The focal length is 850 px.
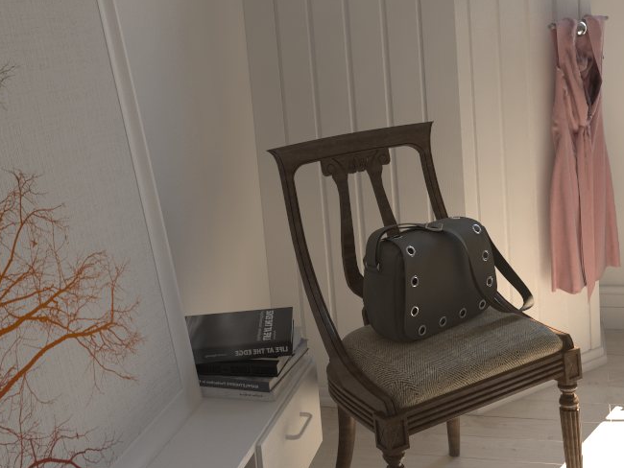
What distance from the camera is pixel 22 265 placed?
4.26 feet

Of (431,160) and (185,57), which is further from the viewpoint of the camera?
(431,160)

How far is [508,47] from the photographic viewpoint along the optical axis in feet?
7.67

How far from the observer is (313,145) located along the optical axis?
2.04 metres

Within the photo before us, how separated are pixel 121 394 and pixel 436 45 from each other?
1.27 meters

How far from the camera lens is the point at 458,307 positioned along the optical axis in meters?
1.91

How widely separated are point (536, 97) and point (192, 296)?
1.13 m

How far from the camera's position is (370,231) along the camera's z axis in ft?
8.14

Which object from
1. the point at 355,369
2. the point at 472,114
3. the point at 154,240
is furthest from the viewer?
the point at 472,114

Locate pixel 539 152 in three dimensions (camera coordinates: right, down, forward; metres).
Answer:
(0.67, -0.24, 2.47)

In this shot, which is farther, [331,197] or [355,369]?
[331,197]

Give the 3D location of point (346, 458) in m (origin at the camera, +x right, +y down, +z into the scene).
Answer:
(0.08, 0.53, 2.10)

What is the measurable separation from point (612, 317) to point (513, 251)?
722mm

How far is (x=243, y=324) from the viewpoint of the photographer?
6.16 ft

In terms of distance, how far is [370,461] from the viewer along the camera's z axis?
2.35 metres

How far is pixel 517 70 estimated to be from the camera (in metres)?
2.37

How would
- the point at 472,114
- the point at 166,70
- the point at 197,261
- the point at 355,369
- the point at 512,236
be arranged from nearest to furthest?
the point at 355,369 → the point at 166,70 → the point at 197,261 → the point at 472,114 → the point at 512,236

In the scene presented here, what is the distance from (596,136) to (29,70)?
1.79m

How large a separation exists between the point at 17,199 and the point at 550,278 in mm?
1754

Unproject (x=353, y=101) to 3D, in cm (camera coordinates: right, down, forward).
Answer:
(12, -38, 239)

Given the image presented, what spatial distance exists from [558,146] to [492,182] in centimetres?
22

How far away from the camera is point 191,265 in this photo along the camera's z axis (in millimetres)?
2101
